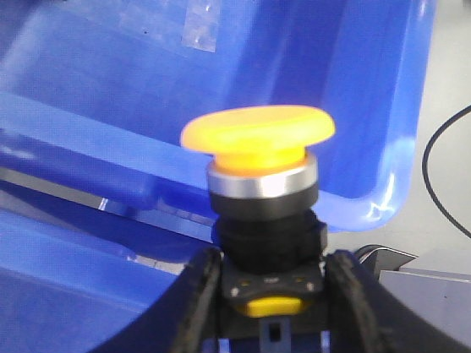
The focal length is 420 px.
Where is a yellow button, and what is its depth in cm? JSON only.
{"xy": [254, 141], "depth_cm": 9.8}
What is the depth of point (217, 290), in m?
0.104
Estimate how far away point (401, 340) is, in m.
0.071
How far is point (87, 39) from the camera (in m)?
0.384
